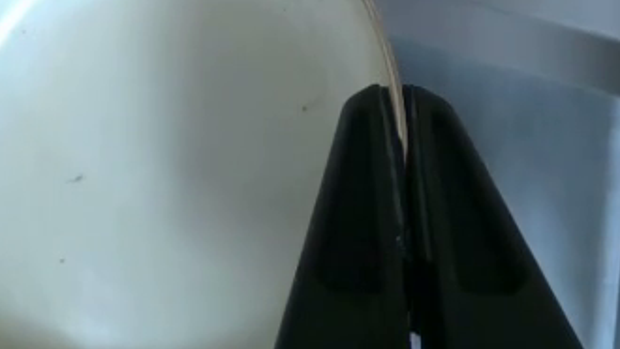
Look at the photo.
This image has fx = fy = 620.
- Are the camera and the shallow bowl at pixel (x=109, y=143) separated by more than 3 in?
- Yes.
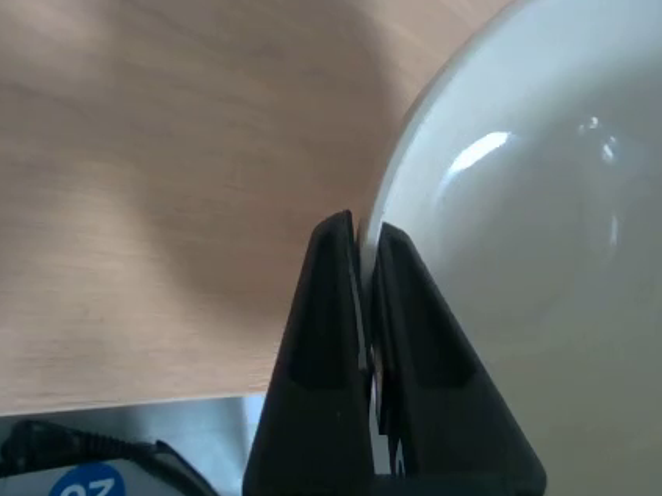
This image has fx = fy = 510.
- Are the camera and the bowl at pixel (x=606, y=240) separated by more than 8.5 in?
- No.
